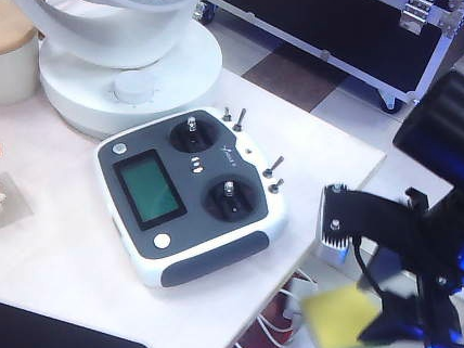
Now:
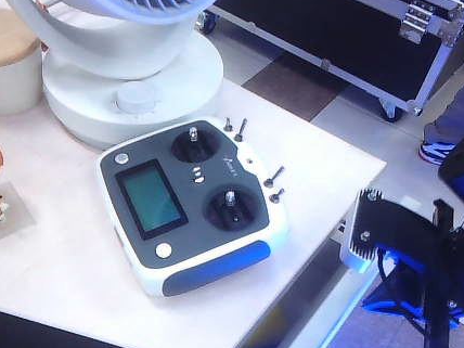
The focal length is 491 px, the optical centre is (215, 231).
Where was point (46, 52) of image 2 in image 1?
[42, 41]
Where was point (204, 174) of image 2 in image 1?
[202, 164]
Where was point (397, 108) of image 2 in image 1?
[396, 100]
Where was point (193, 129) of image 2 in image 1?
[192, 119]
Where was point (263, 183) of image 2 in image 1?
[262, 174]
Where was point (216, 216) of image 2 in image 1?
[215, 206]
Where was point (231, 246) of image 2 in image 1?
[230, 237]
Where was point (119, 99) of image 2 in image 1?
[117, 88]
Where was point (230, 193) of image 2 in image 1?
[229, 183]
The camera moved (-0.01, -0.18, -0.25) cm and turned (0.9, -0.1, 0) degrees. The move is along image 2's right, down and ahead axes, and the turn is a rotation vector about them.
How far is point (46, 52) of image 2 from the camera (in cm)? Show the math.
Same point in image 1: (42, 41)
Lens distortion: small
Corrected for the turn = (42, 41) rotated by (-0.9, 0.1, 0) degrees = (44, 50)
Disparity in x = 44 − 46 = -2 px, too small to triangulate
Depth ≈ 56.6 cm
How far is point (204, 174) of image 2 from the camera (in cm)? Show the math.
Same point in image 1: (202, 164)
Lens distortion: small
Corrected for the turn = (202, 164) rotated by (-0.9, 0.1, 0) degrees = (203, 172)
Disparity in y = 172 − 174 = -2 px, too small to triangulate
Depth ≈ 46.2 cm
